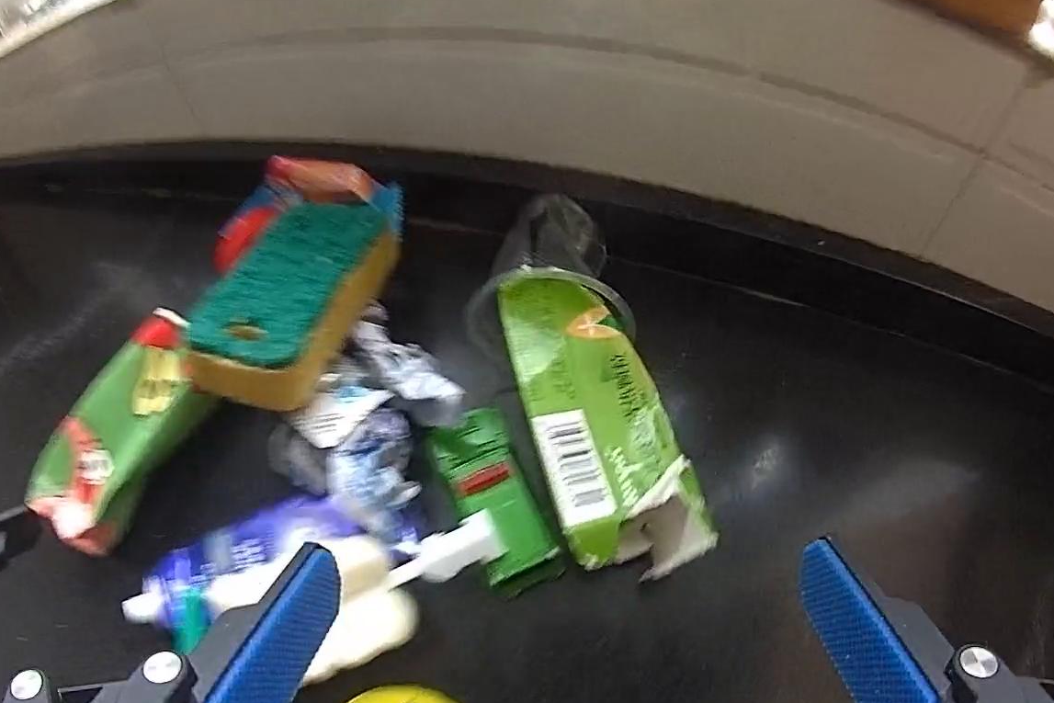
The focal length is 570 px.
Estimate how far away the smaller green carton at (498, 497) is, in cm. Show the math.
Real size ≈ 3.0 cm
Opposite edges: (456, 517), (528, 484)
Size in the image = √((528 - 456)² + (517 - 484)²) = 79 px
Depth = focal length · real size / size in the image = 570 · 3.0 / 79 = 21.6 cm
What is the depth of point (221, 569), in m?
0.200
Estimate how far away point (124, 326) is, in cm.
27.4
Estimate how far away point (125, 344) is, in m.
0.268
